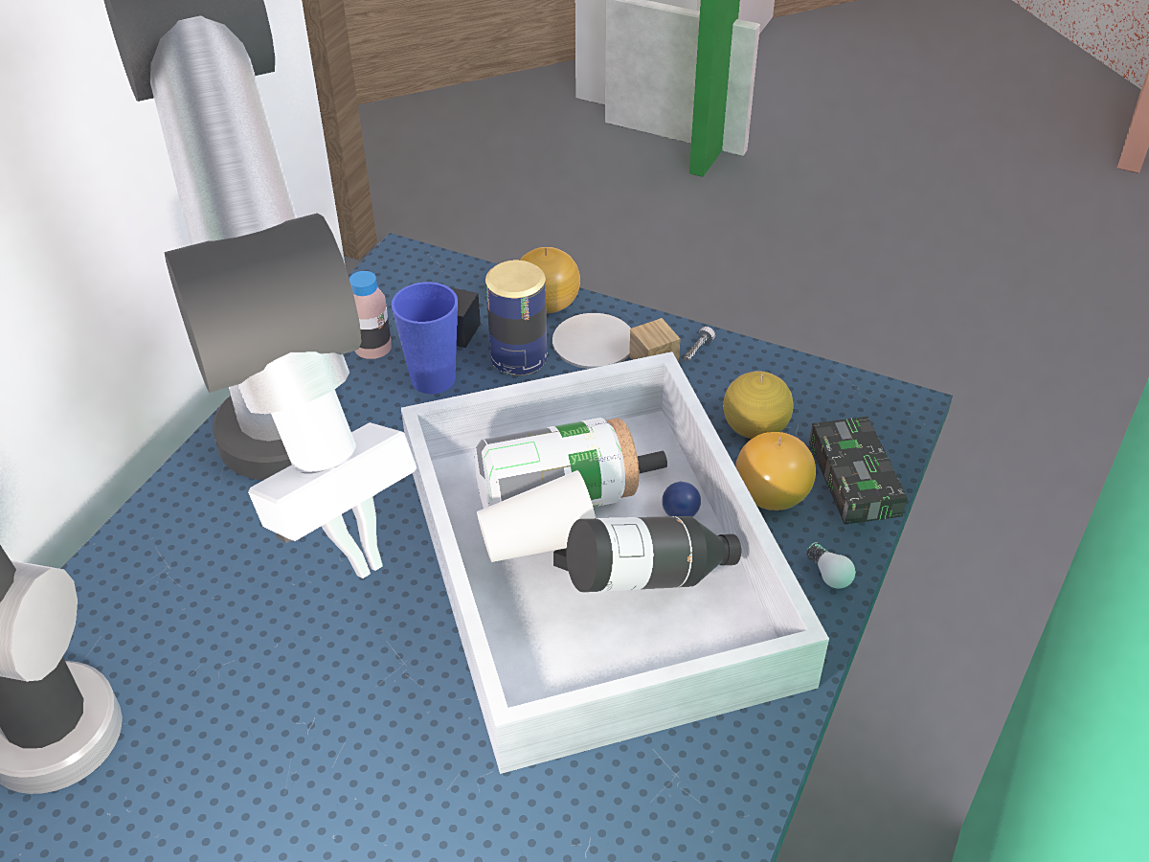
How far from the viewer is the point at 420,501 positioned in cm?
132.7

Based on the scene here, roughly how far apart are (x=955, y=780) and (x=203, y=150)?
1.627 meters

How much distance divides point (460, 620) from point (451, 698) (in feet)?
0.233

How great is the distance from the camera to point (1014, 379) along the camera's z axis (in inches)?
107.68

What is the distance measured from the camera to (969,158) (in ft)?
11.007

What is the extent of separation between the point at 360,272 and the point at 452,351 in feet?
0.471

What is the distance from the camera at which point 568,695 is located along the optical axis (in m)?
1.070

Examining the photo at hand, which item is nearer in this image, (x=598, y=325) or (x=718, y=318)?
(x=598, y=325)

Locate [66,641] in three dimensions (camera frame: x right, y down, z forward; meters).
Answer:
(-0.413, 0.171, 1.034)

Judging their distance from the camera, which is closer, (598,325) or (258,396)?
(258,396)

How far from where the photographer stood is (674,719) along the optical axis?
112.6 centimetres

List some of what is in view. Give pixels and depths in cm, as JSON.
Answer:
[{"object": "bolt", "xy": [704, 337], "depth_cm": 149.6}, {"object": "cup", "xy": [429, 337], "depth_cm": 137.9}]

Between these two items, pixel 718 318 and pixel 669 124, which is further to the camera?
pixel 669 124

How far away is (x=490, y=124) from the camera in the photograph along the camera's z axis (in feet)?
11.450

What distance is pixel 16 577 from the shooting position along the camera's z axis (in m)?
0.978

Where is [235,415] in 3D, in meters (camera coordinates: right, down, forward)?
(-0.367, -0.017, 1.375)

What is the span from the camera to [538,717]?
1.059 m

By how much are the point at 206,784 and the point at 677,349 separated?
69.3 cm
